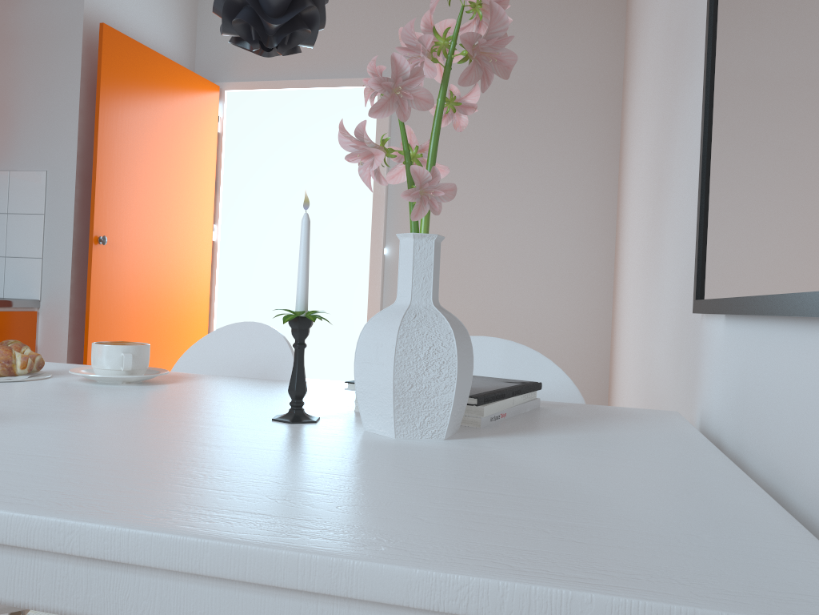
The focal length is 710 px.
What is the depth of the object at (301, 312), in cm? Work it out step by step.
Opposite edges: (308, 202), (296, 424)
Actual size ≈ 28.5 cm
Apparent size = √((308 − 296)² + (424 − 202)²) = 222 px
Distance = focal length × actual size ÷ apparent size = 710 × 28.5 ÷ 222 = 91.1 cm
